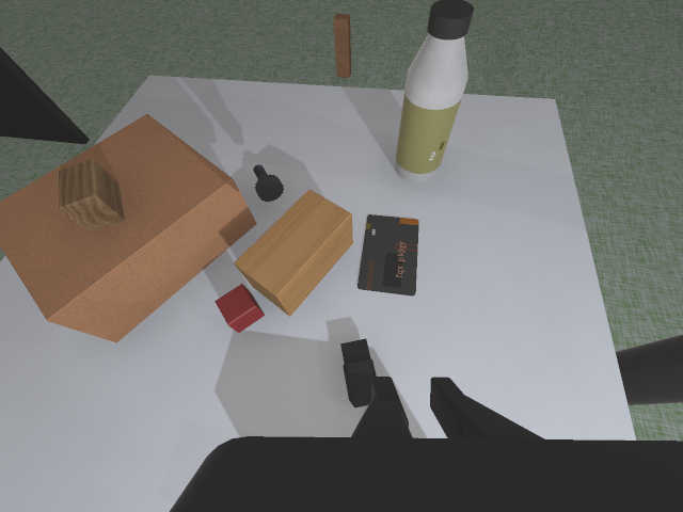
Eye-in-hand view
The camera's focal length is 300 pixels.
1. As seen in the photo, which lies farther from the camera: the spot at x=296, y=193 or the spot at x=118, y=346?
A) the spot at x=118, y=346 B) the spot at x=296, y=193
B
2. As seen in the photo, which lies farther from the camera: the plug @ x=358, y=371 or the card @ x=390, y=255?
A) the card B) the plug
A
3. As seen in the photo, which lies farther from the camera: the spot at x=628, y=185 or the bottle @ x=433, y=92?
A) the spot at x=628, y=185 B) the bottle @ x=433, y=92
A
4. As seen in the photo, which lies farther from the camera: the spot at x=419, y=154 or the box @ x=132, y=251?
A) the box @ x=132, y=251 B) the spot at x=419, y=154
B
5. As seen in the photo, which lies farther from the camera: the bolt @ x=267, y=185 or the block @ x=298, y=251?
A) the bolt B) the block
A
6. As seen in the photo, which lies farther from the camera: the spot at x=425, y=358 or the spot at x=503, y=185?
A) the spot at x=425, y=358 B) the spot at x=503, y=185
B
